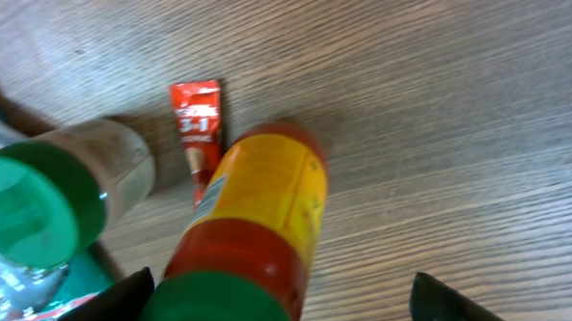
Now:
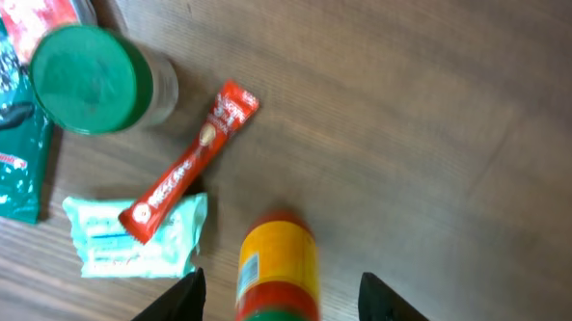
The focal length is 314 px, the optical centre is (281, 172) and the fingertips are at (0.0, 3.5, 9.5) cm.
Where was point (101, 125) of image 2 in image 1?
[67, 245]
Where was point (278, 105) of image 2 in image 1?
[240, 65]
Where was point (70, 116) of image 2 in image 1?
[41, 255]
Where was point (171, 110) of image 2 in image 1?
[149, 161]
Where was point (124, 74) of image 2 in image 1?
[37, 189]
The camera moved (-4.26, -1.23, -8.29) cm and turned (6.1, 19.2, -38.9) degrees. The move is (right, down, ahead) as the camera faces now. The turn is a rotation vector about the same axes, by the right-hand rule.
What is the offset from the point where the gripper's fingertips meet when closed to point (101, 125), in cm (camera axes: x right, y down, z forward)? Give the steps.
Match in image 1: (67, 245)
Lens distortion: small
Without the rotation = (67, 245) rotated by (-6.1, -19.2, 38.9) degrees = (-149, 56)
Shift in x = -149 - 101 = -250 px
Pixels from centre = -149 - 281 = -430 px
Depth = (focal length · move right - pixels from centre · move ahead) / shift = (314 · (-4.26) - (-430) · (-8.29)) / (-250) = (-1337.64 - 3564.7) / (-250) = -4902.34 / (-250) = 19.6 cm
Right of the camera = (x - centre x) · depth / focal length = (101 - 281) · 19.6 / 314 = -11.2 cm
Down from the camera = (y - centre y) · depth / focal length = (125 - 172) · 19.6 / 314 = -2.9 cm
From the fingertips = (right, down, depth) - fingertips = (-11.2, -2.9, 19.6) - (0.0, 3.5, 9.5) = (-11.2, -6.4, 10.1) cm
Between the fingers? no
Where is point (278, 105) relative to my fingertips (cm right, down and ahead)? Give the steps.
Match in image 1: (240, 65)
Lens distortion: small
Without the rotation = (240, 65) rotated by (-6.1, -19.2, 38.9) degrees = (207, 57)
Shift in x = 207 - 278 = -71 px
Pixels from centre = 207 - 281 = -74 px
Depth = (focal length · move right - pixels from centre · move ahead) / shift = (314 · (-4.26) - (-74) · (-8.29)) / (-71) = (-1337.64 - 613.46) / (-71) = -1951.1 / (-71) = 27.5 cm
Right of the camera = (x - centre x) · depth / focal length = (278 - 281) · 27.5 / 314 = -0.3 cm
Down from the camera = (y - centre y) · depth / focal length = (105 - 172) · 27.5 / 314 = -5.9 cm
From the fingertips = (right, down, depth) - fingertips = (-0.3, -5.9, 27.5) - (0.0, 3.5, 9.5) = (-0.3, -9.4, 18.0) cm
Between the fingers? no
